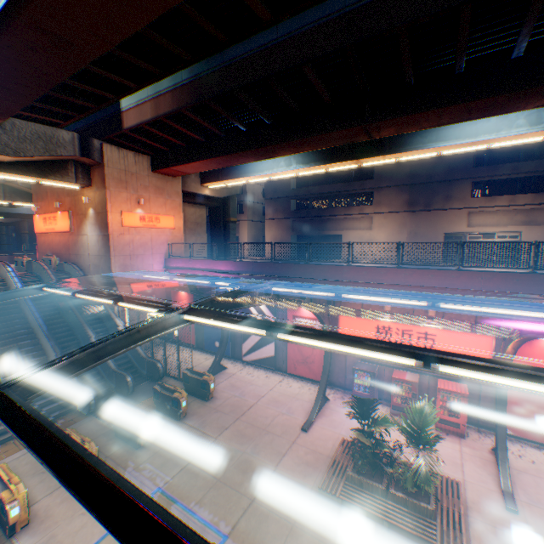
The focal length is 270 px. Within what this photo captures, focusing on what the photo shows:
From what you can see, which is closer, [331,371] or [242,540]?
[242,540]

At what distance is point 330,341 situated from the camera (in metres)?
4.40

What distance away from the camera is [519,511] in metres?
8.55

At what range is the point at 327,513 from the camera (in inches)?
335

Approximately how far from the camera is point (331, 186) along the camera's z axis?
117 feet

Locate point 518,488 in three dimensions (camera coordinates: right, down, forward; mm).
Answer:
(8446, 7425, 9336)

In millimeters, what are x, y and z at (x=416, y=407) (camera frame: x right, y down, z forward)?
(4620, 4322, 8672)

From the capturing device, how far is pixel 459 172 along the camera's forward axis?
28.4 meters

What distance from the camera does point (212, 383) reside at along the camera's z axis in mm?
14453

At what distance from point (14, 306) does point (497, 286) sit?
2559 centimetres

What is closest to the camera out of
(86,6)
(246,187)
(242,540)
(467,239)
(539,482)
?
(86,6)

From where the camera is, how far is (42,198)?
23.8m

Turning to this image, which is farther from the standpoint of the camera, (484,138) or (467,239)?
(467,239)

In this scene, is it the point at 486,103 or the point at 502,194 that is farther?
the point at 502,194

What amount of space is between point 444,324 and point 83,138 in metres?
23.5

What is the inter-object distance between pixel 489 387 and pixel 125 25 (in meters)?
18.1

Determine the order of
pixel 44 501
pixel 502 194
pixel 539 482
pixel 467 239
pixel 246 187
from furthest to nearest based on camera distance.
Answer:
pixel 246 187 → pixel 467 239 → pixel 502 194 → pixel 539 482 → pixel 44 501

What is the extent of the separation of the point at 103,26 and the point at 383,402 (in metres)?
18.0

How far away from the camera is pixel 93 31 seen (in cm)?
700

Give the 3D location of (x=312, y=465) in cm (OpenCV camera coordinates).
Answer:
(154, 735, 1034)

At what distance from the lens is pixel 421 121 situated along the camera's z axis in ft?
40.9

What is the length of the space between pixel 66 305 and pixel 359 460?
19.0m

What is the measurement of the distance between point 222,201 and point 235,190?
6.31ft
